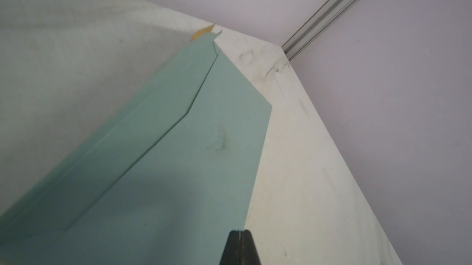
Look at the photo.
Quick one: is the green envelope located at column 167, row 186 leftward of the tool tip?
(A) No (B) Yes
(B) Yes

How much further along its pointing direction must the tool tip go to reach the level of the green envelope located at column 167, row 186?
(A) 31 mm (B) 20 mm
(A) 31 mm

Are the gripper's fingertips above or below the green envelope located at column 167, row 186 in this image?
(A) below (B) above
(A) below

